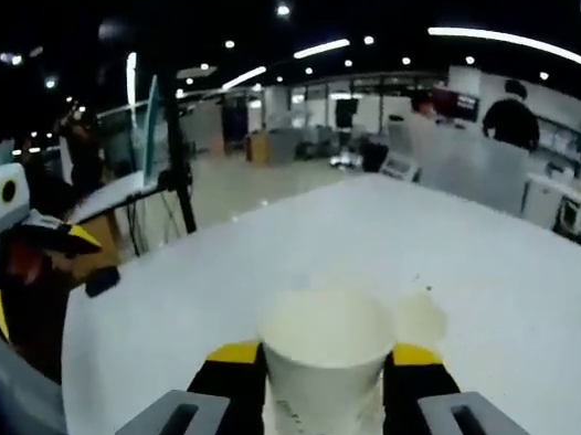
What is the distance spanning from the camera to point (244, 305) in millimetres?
330

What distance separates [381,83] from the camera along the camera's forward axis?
15.619ft

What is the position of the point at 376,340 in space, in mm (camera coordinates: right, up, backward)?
(33, -48, -78)

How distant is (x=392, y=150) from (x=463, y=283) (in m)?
2.10

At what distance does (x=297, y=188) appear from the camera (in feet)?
12.07

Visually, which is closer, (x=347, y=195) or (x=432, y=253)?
(x=432, y=253)

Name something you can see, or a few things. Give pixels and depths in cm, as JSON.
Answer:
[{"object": "upright white paper cup", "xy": [324, 396], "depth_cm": 7.3}]

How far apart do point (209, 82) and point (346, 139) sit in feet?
12.82

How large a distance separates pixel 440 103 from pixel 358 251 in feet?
8.33

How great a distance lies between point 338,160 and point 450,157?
14.917 feet

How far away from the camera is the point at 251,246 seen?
0.49 metres

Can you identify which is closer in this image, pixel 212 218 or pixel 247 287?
pixel 247 287

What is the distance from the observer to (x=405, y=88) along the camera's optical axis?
447.4 cm

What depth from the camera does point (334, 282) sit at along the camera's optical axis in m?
0.36

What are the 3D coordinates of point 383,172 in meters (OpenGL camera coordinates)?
(0.938, 0.474, -2.228)

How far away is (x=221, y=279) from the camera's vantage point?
0.39 meters

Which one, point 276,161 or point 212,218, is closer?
point 212,218

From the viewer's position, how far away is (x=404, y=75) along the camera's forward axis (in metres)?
4.34
